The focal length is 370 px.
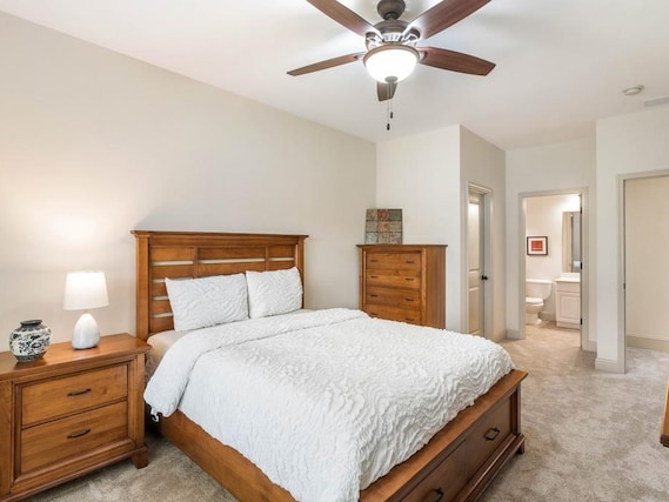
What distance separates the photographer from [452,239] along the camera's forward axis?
4.13 m

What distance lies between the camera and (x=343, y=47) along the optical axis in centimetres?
251

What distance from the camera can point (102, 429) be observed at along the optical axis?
2151 mm

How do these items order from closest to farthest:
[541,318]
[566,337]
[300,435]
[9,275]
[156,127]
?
[300,435] → [9,275] → [156,127] → [566,337] → [541,318]

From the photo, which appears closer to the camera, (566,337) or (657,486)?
(657,486)

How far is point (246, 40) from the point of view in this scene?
2467 mm

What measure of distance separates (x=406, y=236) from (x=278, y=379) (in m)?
3.16

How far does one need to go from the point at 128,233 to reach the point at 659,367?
5302mm

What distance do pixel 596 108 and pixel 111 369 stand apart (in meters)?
4.63

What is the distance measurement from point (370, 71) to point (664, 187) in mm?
4486

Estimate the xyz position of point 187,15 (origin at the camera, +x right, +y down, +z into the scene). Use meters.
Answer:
(-0.87, -1.40, 2.22)

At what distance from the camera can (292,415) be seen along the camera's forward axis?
151 cm

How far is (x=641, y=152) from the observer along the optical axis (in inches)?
143

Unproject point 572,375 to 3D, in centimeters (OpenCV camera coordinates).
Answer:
(243, 128, 370)

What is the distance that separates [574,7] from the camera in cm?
205

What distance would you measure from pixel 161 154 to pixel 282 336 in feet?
5.64

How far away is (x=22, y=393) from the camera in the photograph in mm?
1899

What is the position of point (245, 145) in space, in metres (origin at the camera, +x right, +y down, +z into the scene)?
(-0.82, -0.98, 3.43)

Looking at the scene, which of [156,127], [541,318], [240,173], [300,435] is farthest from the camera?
[541,318]

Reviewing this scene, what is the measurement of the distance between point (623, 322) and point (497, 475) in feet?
8.89

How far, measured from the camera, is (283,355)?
6.66 ft

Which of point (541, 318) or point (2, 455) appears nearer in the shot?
point (2, 455)

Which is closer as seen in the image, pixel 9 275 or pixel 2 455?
pixel 2 455
